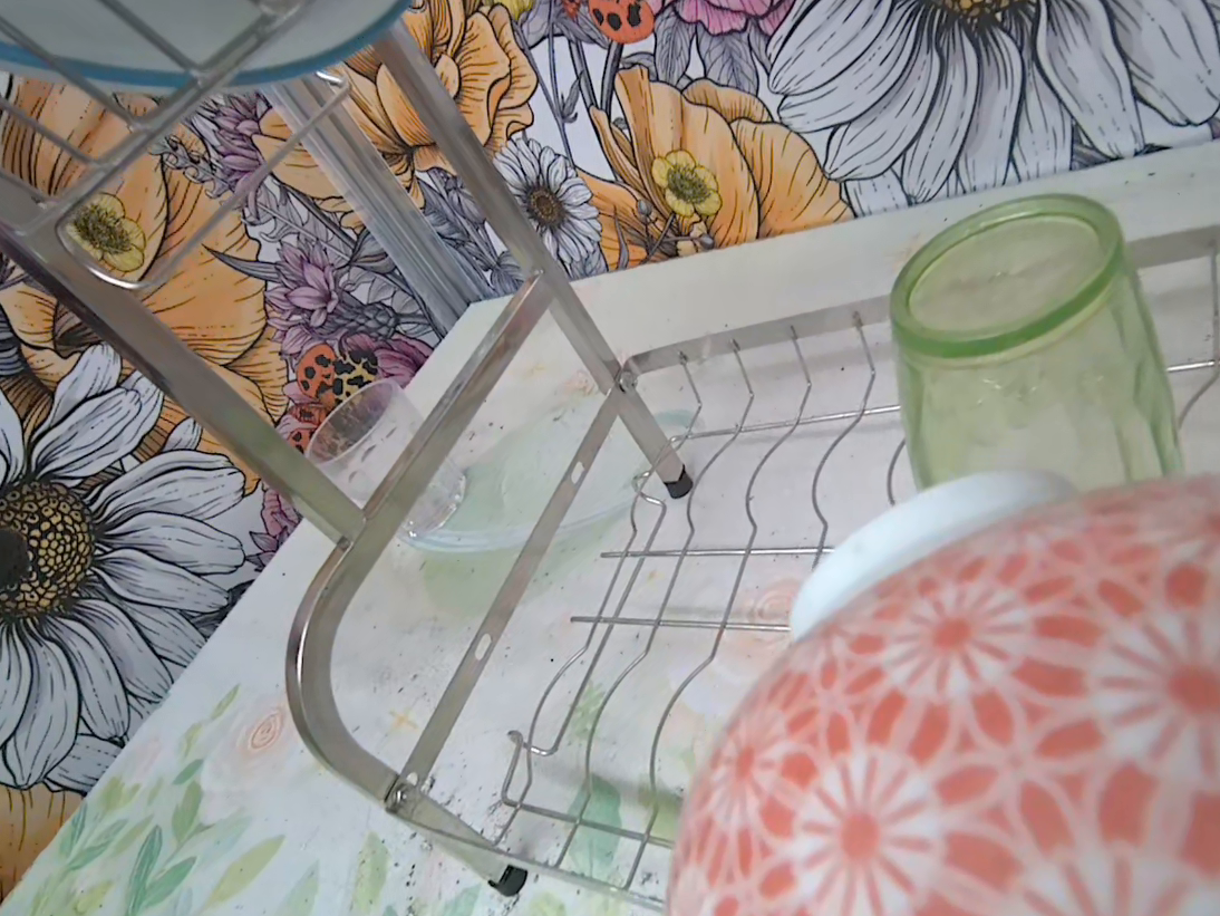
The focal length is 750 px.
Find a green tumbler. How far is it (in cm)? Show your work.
Location: (1029, 355)
Edge pixels: (896, 370), (1155, 327)
Size in the image = √((1155 − 896)² + (370 − 327)²) = 263 px
Actual size ≈ 7.0 cm
Depth = focal length × actual size / size in the image = 750 × 7.0 / 263 = 20.0 cm
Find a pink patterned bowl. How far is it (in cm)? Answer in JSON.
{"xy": [1199, 784], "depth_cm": 4.9}
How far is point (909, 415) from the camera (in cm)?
22.5
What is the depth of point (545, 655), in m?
0.433
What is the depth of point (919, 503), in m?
0.094
